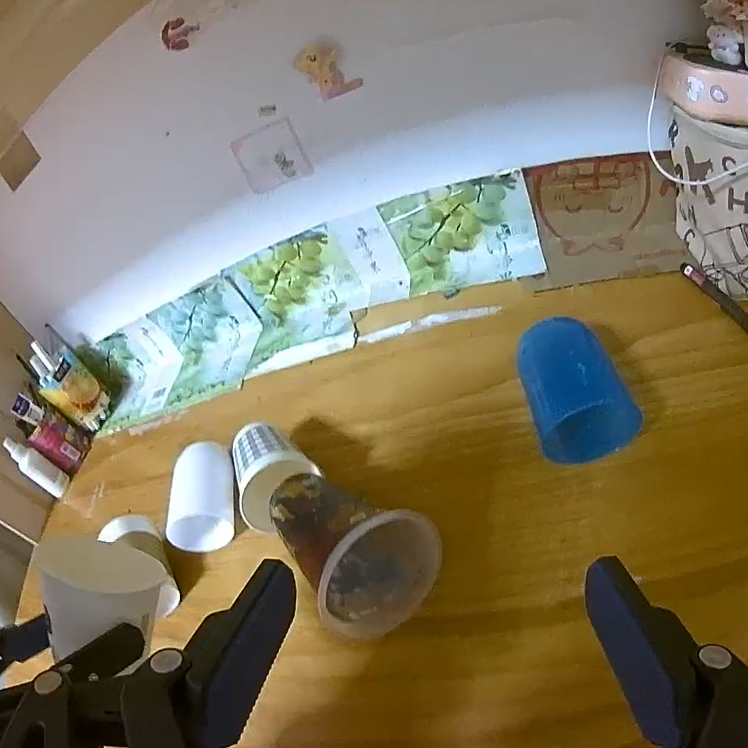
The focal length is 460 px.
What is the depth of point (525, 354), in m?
0.335
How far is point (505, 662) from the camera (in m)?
0.257
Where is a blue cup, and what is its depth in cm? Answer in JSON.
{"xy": [582, 407], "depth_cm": 27.3}
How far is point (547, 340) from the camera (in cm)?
32.1
